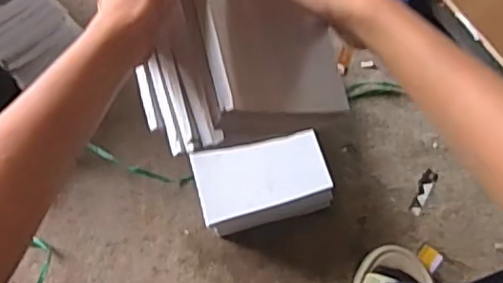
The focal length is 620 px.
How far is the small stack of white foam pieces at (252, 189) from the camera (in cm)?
77.6
